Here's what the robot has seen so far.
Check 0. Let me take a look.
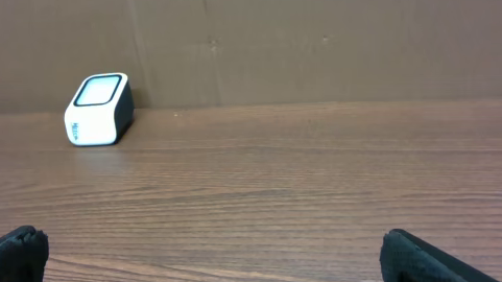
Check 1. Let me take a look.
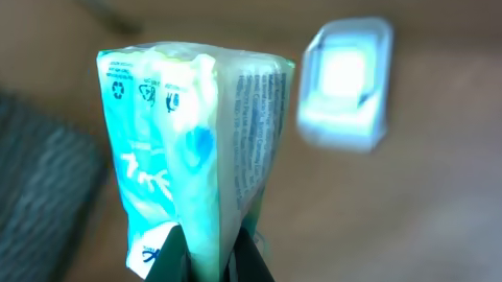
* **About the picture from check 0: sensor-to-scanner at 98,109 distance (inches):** 21.8
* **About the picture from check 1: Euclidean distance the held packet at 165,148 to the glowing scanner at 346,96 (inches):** 13.8
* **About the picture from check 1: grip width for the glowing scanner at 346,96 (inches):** 3.8
